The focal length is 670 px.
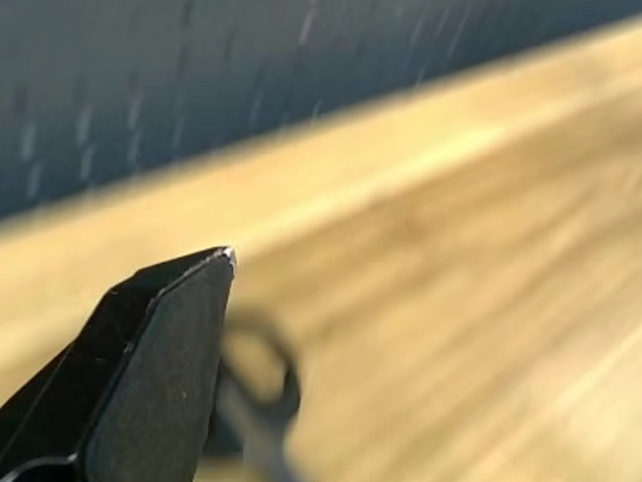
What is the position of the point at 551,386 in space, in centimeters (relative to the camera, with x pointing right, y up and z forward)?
(10.5, -6.7, 29.5)

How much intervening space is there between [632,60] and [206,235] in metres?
0.378

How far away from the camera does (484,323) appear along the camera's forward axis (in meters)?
0.311

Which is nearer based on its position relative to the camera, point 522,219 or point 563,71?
point 522,219

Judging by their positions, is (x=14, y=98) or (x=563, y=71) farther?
(x=563, y=71)

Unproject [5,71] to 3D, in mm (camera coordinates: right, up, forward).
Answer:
(-122, 66, 274)

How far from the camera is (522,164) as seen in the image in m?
0.391

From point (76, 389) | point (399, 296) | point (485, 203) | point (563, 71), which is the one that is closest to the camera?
point (76, 389)

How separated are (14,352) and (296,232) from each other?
0.423 feet

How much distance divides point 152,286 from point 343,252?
9.58 inches

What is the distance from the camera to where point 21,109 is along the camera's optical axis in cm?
29.0

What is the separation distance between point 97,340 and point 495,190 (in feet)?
1.060

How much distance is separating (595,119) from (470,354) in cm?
22.7

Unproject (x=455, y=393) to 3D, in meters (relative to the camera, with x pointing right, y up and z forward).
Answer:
(0.058, -0.066, 0.286)

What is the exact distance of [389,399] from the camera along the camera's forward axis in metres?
0.279

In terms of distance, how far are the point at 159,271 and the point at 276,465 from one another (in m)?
0.183

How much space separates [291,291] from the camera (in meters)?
0.306

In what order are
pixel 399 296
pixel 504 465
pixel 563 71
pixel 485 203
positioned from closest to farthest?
pixel 504 465 → pixel 399 296 → pixel 485 203 → pixel 563 71

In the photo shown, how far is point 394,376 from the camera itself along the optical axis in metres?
0.286

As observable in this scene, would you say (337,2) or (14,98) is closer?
(14,98)

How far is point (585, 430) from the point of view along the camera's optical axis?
0.930ft

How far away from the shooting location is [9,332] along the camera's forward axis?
272mm

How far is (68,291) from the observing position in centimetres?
28.7
